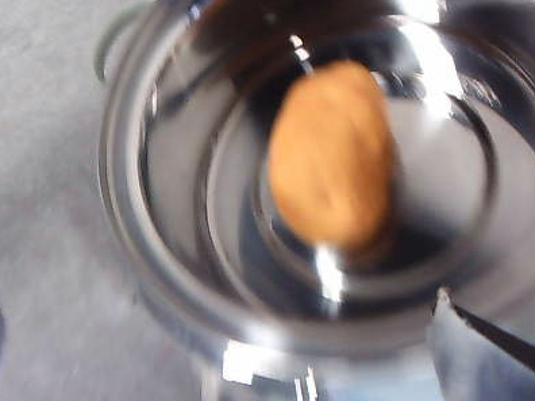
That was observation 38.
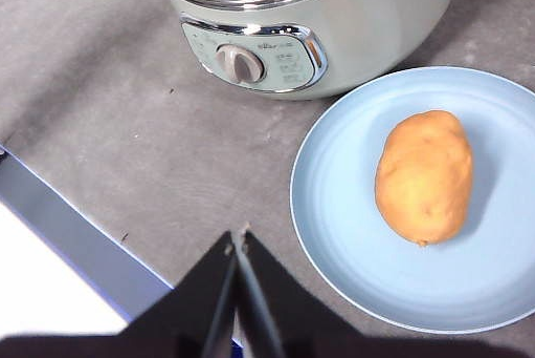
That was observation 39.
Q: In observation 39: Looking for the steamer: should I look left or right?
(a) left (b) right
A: (b)
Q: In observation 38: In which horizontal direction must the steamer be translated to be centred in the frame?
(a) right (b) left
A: (a)
